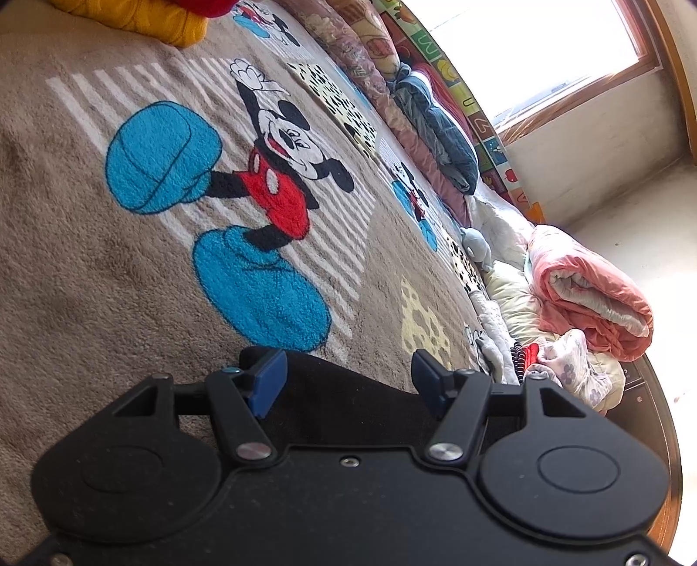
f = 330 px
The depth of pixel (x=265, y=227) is 0.233 m.
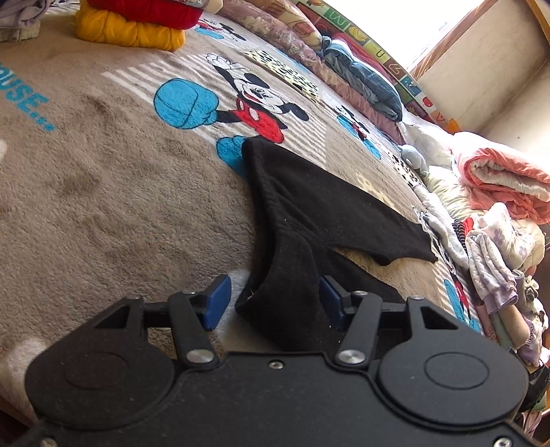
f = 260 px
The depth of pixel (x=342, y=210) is 0.295 m.
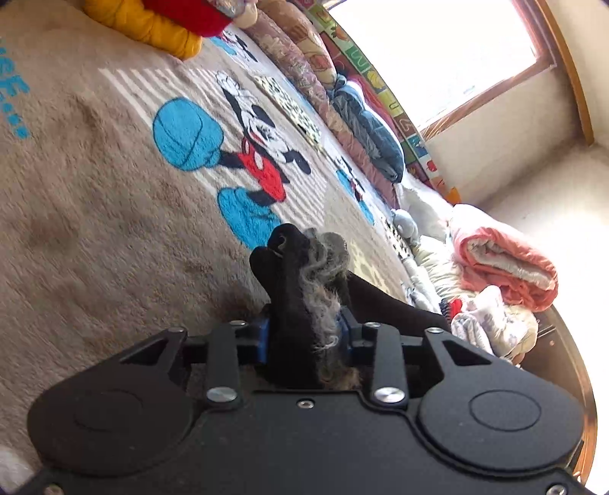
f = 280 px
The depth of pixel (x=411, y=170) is 1.788 m.
